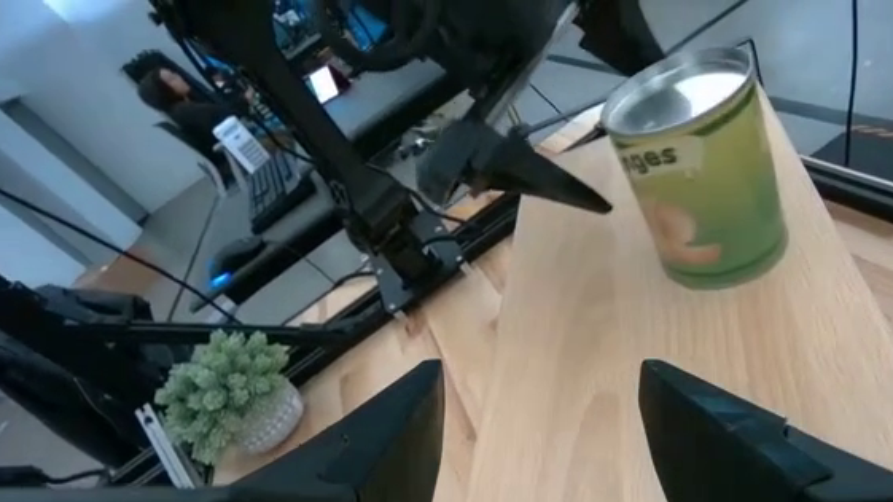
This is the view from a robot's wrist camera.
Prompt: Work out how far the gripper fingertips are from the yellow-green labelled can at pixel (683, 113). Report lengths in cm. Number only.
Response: 15.6

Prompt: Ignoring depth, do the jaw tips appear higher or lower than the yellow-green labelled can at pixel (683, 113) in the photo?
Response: lower

